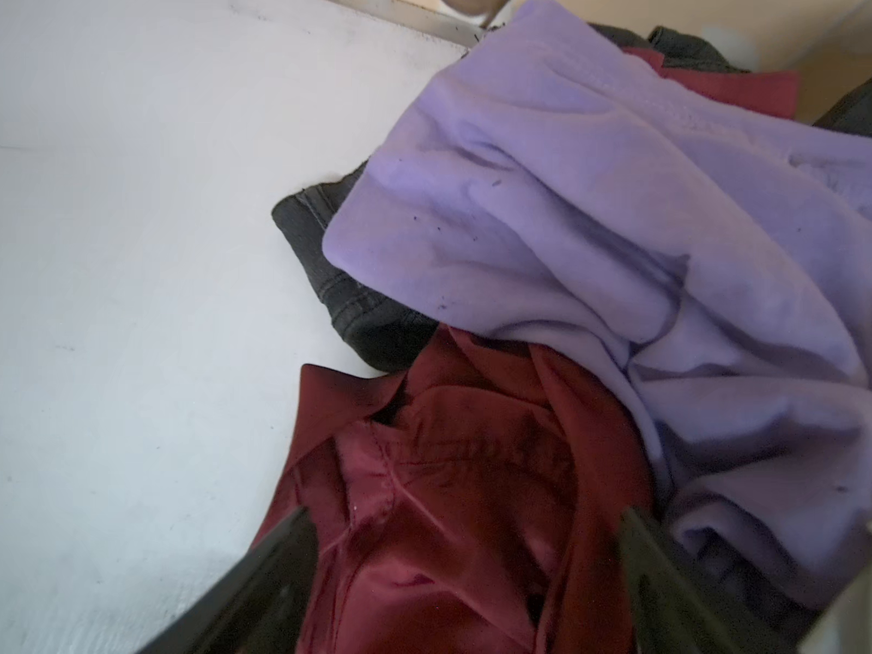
From the end effector fingertips to the cloth at column 418, row 496 it is 3.6 cm.
